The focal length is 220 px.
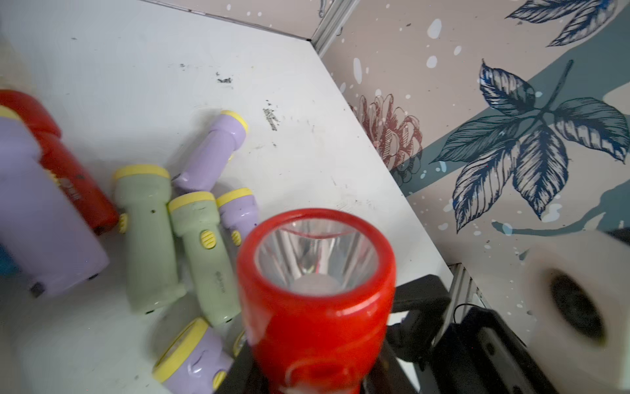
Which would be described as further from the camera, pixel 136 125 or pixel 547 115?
pixel 547 115

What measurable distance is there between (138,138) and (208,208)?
122 millimetres

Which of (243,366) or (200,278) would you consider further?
(200,278)

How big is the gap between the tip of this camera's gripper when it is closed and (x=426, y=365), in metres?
0.12

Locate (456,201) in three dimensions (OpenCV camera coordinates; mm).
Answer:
(369, 22, 571)

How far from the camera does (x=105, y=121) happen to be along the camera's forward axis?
0.24 meters

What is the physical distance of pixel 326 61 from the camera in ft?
2.28

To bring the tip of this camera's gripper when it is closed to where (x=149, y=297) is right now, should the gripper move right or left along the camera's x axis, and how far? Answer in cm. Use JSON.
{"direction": "left", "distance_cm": 13.4}

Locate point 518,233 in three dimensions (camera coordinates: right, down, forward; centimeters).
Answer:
(46.9, 8.7, 50.5)

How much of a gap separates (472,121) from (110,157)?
64.2 cm

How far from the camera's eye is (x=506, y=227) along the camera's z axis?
0.52 metres

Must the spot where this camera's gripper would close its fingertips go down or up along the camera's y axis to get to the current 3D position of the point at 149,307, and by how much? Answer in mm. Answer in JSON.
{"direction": "down", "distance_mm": 37}

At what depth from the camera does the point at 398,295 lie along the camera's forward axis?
14.5 centimetres

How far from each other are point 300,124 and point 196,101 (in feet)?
0.62

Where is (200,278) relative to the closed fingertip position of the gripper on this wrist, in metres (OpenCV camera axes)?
(-0.105, 0.024, 0.110)

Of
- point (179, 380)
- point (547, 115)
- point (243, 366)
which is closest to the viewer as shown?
point (243, 366)

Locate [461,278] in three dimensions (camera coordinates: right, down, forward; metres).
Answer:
(0.382, 0.209, 0.572)

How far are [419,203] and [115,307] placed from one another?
65.4 centimetres

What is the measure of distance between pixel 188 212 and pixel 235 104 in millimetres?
213

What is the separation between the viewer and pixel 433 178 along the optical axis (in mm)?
589

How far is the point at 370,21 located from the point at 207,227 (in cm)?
62.9

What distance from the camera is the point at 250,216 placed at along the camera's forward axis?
25.3cm

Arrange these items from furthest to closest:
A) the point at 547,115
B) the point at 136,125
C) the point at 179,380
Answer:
the point at 547,115
the point at 136,125
the point at 179,380

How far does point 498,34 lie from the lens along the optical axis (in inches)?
16.97

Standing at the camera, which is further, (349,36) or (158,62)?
(349,36)

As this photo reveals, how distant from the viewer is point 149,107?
0.912ft

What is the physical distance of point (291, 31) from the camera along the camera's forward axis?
602mm
